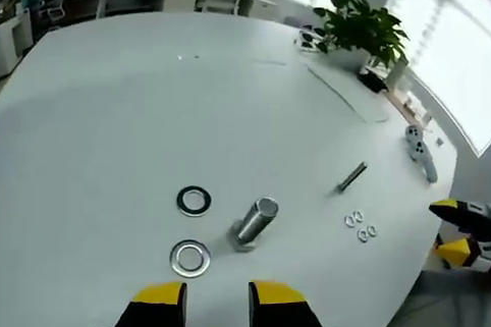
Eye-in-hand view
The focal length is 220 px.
> Is the washer @ <192, 248> small enough across to fit a 5 cm opening? Yes or no?
yes
> For this image, determine the depth of the washer @ <192, 248>. [cm] Round it. Just the number.
20
